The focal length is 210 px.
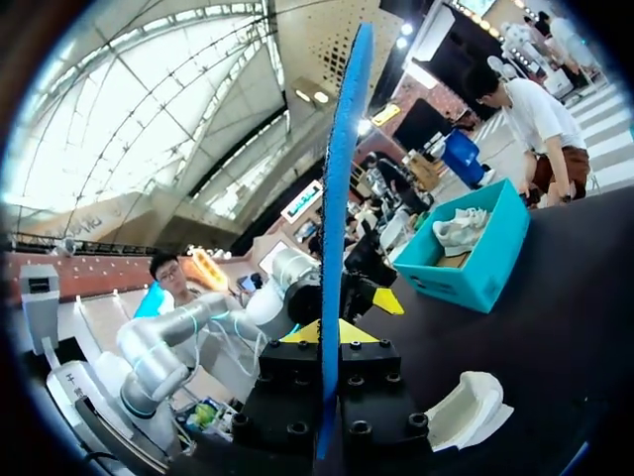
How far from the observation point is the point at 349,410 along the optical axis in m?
0.051

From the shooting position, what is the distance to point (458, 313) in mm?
425

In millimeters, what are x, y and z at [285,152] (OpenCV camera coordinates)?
(-1587, -3227, 6733)

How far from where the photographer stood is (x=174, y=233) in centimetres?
518.9

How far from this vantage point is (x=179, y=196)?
4690 mm

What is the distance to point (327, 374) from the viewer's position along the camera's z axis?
0.230 ft

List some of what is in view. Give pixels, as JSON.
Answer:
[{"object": "insole", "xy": [342, 188]}, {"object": "shoe", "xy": [475, 410]}]

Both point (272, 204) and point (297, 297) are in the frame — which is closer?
point (297, 297)

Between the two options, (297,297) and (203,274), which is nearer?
(297,297)

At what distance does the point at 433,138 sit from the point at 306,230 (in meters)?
5.488

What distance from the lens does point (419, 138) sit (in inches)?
223.97

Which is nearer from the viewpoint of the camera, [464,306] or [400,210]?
[464,306]

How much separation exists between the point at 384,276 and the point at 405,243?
0.552 meters

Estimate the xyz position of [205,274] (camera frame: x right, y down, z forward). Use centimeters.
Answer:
(-327.8, 79.0, 471.8)

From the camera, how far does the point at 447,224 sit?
24.37 inches

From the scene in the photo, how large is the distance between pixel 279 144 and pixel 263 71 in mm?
2955

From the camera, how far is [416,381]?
1.188ft

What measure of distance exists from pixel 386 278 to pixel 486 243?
1.556 metres
